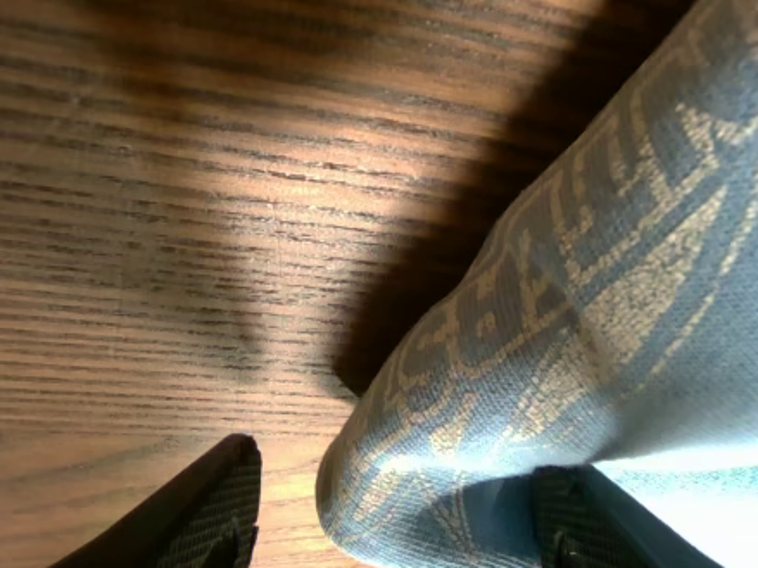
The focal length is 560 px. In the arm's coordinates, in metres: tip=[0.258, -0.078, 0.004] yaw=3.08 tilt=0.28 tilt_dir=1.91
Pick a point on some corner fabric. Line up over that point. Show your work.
Corner fabric: at (688, 334)
Where the gripper would land: (395, 465)
Offset right in the image ≈ 0.039 m
Offset up in the image ≈ 0.032 m
Image right, in the arm's axes = (cos(yaw), sin(yaw)) = (cos(3.08), sin(3.08)) = (-0.998, 0.062)
Image up, in the arm's axes = (-sin(yaw), cos(yaw)) = (-0.062, -0.998)
Move = offset right * image right + offset up * image up = 0.039 * (-0.998, 0.062) + 0.032 * (-0.062, -0.998) = (-0.041, -0.030) m
Goal = tip + move = (0.258, -0.078) + (-0.041, -0.030) = (0.217, -0.108) m
Length of the move = sqrt((-0.041)^2 + (-0.030)^2) = 0.051 m
Lined up before moving (within 0.02 m)? 0.051 >= 0.02, so no
